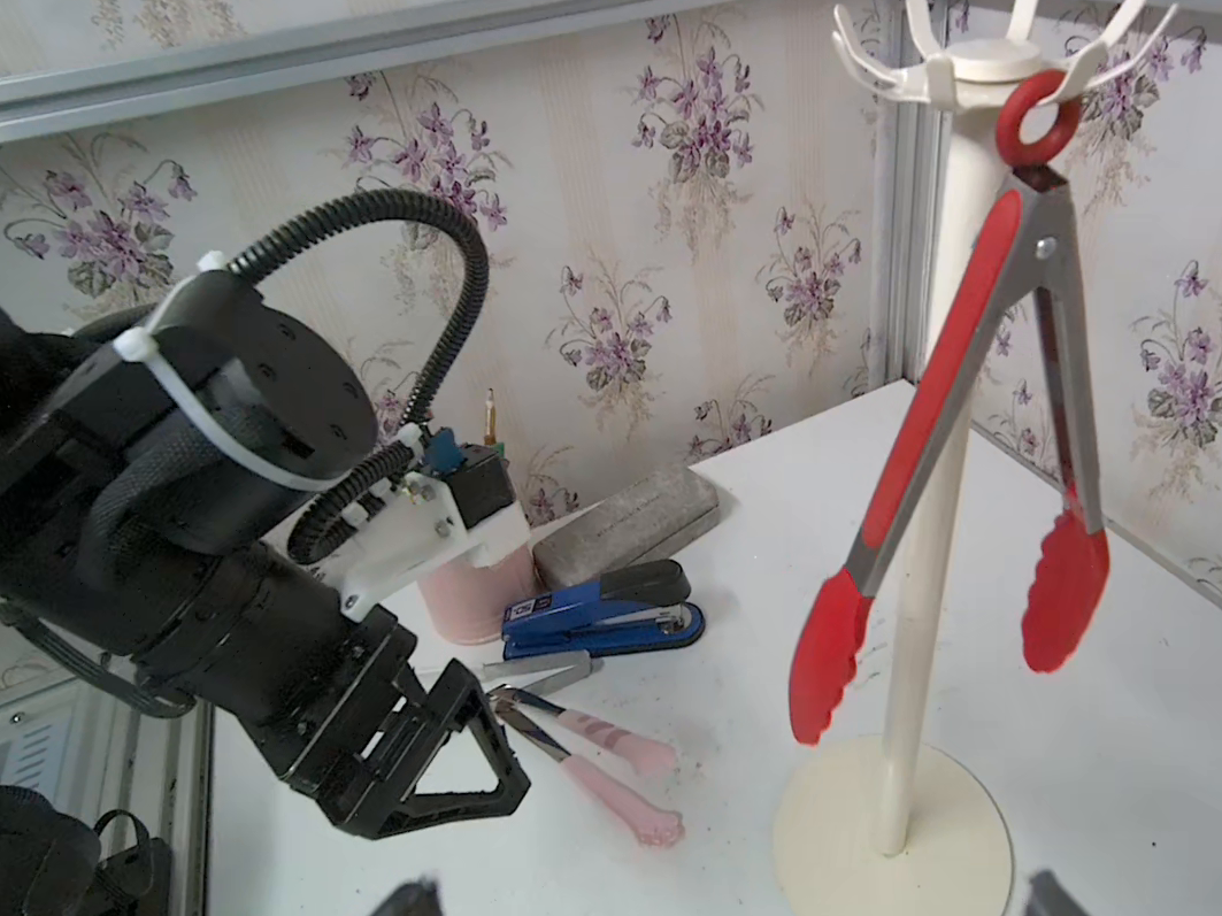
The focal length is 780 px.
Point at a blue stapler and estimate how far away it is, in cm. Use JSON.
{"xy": [630, 613], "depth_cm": 59.0}
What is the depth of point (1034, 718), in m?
0.53
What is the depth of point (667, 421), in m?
0.80
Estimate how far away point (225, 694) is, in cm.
28.3
